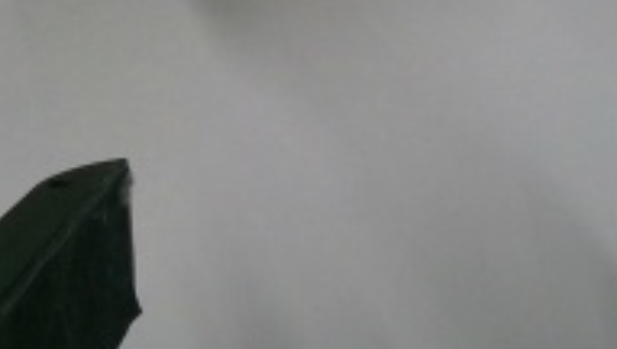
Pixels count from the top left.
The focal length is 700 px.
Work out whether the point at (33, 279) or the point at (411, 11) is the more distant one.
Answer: point at (411, 11)
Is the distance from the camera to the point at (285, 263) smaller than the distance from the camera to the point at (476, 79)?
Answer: Yes.
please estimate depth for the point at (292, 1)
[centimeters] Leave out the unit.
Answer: 22.1
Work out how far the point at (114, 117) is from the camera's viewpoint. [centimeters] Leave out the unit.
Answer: 19.9
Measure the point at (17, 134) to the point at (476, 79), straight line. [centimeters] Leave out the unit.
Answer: 13.0
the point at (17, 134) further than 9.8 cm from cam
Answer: Yes.
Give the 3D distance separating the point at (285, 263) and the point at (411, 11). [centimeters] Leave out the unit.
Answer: 9.3
